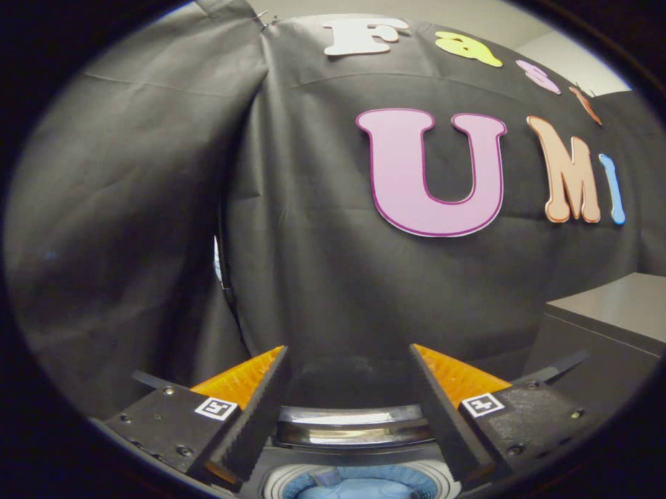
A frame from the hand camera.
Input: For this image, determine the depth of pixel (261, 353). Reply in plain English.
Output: Pixel (261, 353) appears at a camera distance of 38.0 cm.
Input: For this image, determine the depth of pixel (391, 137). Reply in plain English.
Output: Pixel (391, 137) appears at a camera distance of 38.7 cm.
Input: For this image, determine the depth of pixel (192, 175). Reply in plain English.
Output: Pixel (192, 175) appears at a camera distance of 28.6 cm.
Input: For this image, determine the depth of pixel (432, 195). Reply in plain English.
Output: Pixel (432, 195) appears at a camera distance of 38.9 cm.
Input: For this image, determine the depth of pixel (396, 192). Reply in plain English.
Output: Pixel (396, 192) appears at a camera distance of 39.8 cm.
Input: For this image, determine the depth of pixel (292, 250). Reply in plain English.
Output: Pixel (292, 250) appears at a camera distance of 41.4 cm.
